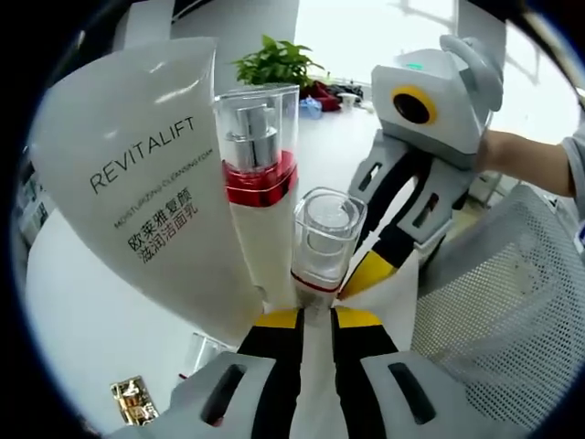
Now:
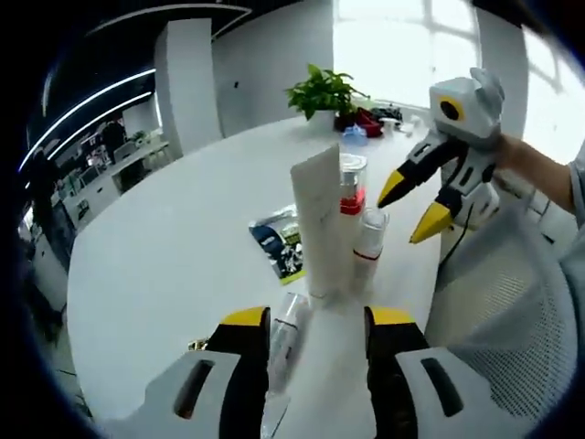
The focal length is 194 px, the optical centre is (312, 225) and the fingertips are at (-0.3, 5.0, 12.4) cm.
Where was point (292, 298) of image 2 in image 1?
[201, 344]
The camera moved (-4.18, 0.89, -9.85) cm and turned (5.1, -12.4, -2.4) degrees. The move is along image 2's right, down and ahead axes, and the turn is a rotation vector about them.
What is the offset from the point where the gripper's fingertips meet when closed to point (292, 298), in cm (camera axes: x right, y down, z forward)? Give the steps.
Same point in image 1: (201, 344)
Lens distortion: too large to triangulate
Depth ≈ 21.8 cm
Right of the camera ≈ -2.3 cm
Down from the camera ≈ 8.6 cm
Offset = (right, down, depth) − fingertips = (-2.3, 8.6, 21.8) − (-0.3, 5.0, 12.4) = (-2.0, 3.6, 9.4) cm
Between the fingers? no
